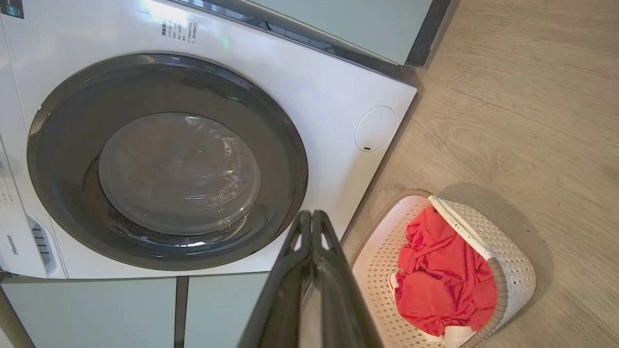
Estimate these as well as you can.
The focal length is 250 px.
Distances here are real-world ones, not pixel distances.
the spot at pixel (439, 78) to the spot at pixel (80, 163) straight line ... 728 millimetres
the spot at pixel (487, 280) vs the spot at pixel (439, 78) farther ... the spot at pixel (439, 78)
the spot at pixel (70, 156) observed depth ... 399 millimetres
